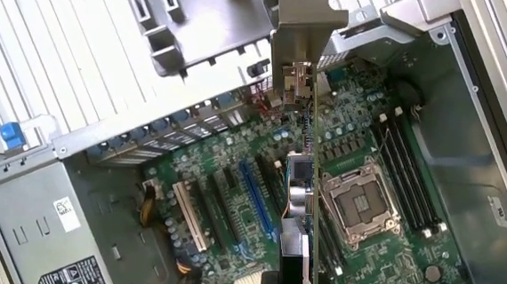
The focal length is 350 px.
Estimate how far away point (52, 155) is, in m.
0.273
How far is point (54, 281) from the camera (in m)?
0.279
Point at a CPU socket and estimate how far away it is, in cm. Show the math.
Location: (360, 204)
Opposite edges: (348, 172), (372, 234)
Apparent size = sqrt((372 - 348)^2 + (234 - 172)^2) = 66 px
Real size ≈ 8.1 cm
Depth = focal length * real size / apparent size = 350 * 8.1 / 66 = 43.0 cm
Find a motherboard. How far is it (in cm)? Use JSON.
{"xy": [390, 257], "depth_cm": 42.8}
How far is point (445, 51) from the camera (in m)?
0.289
